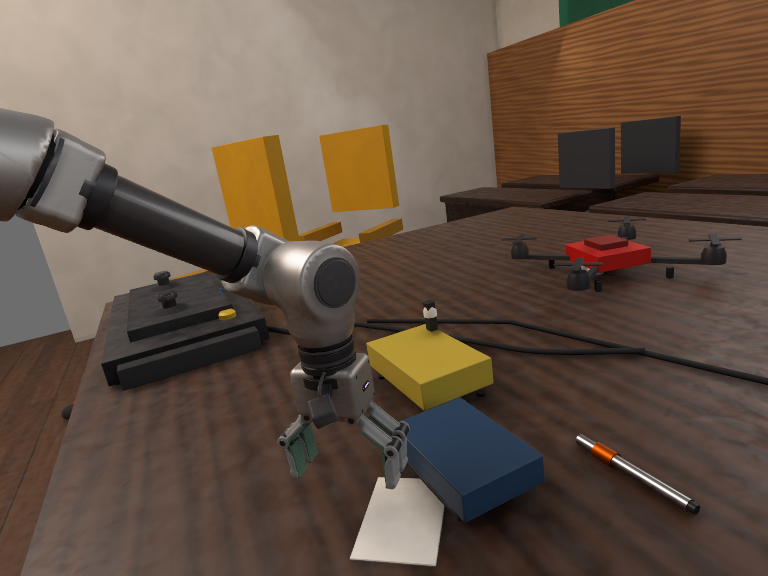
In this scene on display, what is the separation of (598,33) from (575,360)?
399.7cm

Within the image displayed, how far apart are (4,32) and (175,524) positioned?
4319 millimetres

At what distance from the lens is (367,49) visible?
4.653 metres

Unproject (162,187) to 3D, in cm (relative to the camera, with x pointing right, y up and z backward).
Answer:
(-187.5, 85.1, -413.9)

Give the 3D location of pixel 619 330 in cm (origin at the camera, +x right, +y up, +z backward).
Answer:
(49.7, -9.0, -103.1)

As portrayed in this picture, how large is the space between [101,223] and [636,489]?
2.164 ft

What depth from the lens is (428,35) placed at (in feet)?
16.036

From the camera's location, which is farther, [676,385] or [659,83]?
[659,83]

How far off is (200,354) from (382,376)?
18.62 inches

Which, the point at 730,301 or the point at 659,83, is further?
the point at 659,83

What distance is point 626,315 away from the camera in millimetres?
1099

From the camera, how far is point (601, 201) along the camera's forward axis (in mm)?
3738

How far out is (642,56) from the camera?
3.690 meters

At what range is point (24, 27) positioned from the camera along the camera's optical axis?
354.7 centimetres

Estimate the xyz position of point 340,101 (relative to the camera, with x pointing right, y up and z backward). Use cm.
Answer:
(-41.3, 177.0, -464.2)

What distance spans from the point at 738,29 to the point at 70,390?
4.830 meters

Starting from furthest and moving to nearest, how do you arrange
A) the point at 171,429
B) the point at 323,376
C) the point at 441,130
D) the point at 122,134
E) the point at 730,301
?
the point at 441,130, the point at 122,134, the point at 730,301, the point at 171,429, the point at 323,376

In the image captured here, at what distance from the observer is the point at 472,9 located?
503.7cm

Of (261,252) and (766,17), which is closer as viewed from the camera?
(261,252)

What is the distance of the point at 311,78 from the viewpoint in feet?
14.714

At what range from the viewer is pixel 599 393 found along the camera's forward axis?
2.674 feet

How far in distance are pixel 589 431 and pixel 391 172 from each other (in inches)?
110.95

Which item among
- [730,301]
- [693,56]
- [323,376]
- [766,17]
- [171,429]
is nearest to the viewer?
[323,376]
